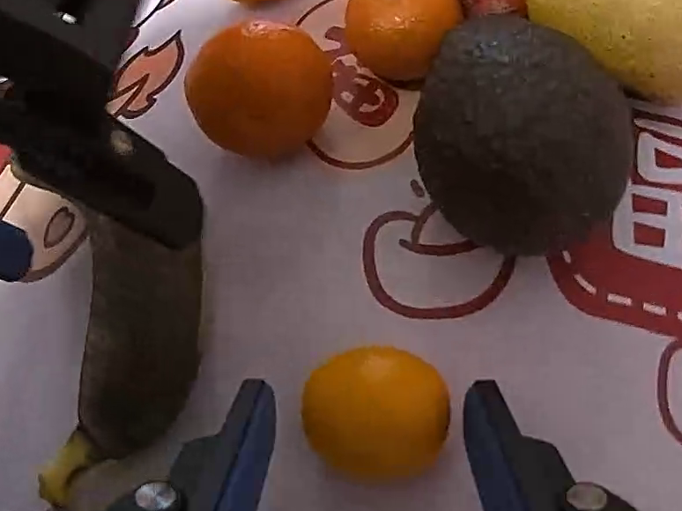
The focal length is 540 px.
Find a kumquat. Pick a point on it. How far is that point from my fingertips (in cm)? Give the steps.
Where the fingertips would meet: pixel (373, 402), depth ≈ 12.9 cm
Kumquat: pixel (376, 411), depth ≈ 11.4 cm
Ahead = object depth - fingertip depth = 11.4 - 12.9 = -1.5 cm
Right of the fingertips ≈ 0.1 cm
Down from the fingertips ≈ -0.2 cm
Total distance = √(ahead² + right² + down²) = √((-1.5)² + 0.1² + (-0.2)²) = 1.5 cm
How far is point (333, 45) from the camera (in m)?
0.199
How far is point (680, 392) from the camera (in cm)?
12.9
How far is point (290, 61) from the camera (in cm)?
14.9
